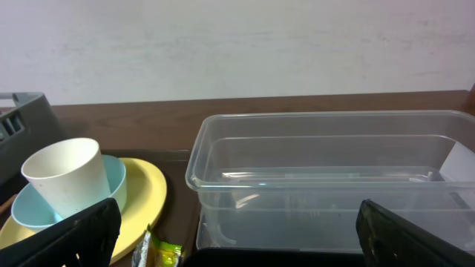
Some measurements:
Centering the tool tip on the yellow plate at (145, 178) calls for a sideways translation of 131 mm to the left.
Projected onto the approach axis, the distance from the fingertips to the yellow plate comes to 217 mm.
